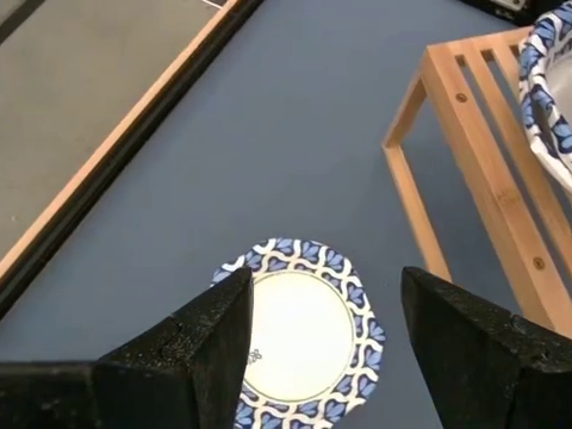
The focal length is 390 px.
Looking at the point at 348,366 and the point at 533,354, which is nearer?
the point at 533,354

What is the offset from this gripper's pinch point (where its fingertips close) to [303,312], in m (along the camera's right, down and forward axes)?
(0.006, 0.081, 0.289)

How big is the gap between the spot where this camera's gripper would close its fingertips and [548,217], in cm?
24.4

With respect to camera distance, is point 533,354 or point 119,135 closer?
point 533,354

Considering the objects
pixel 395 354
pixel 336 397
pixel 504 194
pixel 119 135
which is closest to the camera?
pixel 504 194

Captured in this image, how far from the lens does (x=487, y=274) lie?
43.1 centimetres

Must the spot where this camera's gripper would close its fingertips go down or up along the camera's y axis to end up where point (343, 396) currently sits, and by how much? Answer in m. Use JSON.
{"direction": "down", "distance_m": 0.155}

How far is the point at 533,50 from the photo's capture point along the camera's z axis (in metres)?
0.25

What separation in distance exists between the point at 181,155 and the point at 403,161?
0.902ft

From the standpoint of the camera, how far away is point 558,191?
45.8 cm

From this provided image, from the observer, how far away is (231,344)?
0.267ft

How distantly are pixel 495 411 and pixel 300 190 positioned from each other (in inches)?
16.10

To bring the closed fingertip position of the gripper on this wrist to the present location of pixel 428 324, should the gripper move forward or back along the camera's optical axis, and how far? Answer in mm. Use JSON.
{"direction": "back", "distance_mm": 21}

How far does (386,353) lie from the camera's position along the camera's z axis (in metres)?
0.40

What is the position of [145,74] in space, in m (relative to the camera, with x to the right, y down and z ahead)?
(-0.570, -0.570, 1.581)

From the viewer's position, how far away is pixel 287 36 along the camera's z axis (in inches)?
21.69

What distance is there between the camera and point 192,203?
1.519 ft

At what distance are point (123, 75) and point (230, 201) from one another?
138.2cm

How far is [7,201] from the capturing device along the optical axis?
1.38m

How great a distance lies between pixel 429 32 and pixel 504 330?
0.59 metres

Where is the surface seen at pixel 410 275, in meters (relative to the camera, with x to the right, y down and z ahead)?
(0.033, 0.016, 0.101)

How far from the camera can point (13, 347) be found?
40.5 centimetres

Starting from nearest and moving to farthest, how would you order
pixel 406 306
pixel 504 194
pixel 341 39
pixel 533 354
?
pixel 533 354 → pixel 406 306 → pixel 504 194 → pixel 341 39

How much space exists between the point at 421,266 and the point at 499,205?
0.17m

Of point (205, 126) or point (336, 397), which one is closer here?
point (336, 397)

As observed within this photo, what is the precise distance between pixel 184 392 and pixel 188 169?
44.2 centimetres

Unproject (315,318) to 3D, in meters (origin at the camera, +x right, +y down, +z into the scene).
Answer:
(0.030, 0.107, 0.396)
